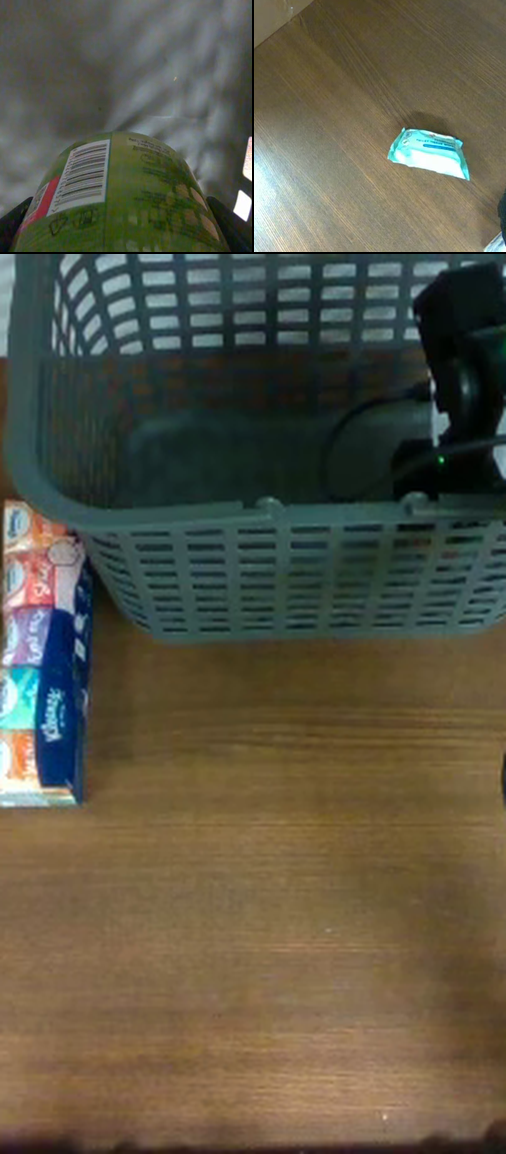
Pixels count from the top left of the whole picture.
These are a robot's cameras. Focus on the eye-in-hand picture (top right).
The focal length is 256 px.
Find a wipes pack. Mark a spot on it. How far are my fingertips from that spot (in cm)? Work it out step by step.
Where the fingertips would meet: at (373, 201), depth ≈ 9.5 cm
Wipes pack: at (429, 152), depth ≈ 38.8 cm
Forward = object depth − fingertip depth = 38.8 − 9.5 = 29.3 cm
Right of the fingertips ≈ 8.2 cm
Down from the fingertips ≈ 2.8 cm
Distance = √(forward² + right² + down²) = √(29.3² + 8.2² + 2.8²) = 30.6 cm
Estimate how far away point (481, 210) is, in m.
0.40
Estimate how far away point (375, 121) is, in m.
0.46
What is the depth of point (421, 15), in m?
0.52
